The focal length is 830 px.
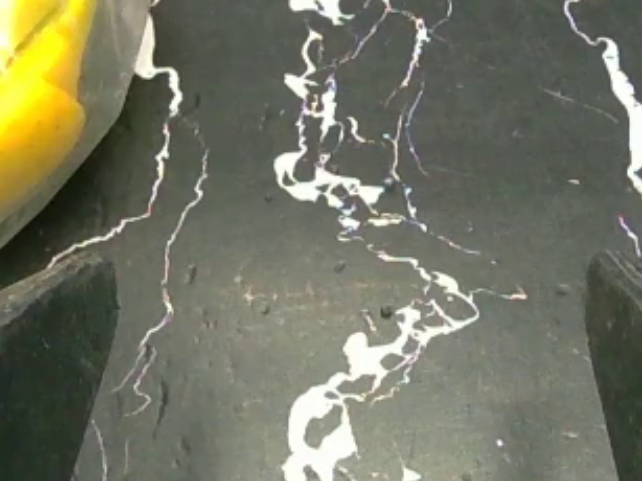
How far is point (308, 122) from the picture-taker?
0.24 meters

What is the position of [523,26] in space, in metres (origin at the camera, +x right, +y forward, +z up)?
(0.064, 0.249, 0.067)

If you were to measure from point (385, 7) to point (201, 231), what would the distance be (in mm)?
94

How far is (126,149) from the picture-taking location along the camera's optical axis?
23.6 centimetres

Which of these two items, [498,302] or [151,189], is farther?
[151,189]

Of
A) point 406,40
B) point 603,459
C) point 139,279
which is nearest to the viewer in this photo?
point 603,459

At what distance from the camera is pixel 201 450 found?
19.7cm

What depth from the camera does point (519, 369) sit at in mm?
200

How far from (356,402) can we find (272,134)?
0.265 feet

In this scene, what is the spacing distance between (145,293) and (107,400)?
28 mm

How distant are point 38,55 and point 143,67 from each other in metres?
0.05

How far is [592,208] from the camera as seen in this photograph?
219 millimetres

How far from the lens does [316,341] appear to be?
207 mm

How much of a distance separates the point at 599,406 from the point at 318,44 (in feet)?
0.43

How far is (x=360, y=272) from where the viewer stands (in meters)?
0.21

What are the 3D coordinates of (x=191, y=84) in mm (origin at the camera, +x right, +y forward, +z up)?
(-38, 246, 46)

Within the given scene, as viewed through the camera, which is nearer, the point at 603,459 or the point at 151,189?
the point at 603,459

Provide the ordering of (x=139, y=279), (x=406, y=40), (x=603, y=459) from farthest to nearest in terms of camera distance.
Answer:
(x=406, y=40) > (x=139, y=279) > (x=603, y=459)

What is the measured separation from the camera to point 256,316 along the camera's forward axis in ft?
0.69

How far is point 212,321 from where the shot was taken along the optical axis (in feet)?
0.69

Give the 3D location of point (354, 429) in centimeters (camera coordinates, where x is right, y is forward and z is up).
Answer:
(0.8, 19.6, -4.4)

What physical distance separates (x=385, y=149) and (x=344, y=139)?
0.01m
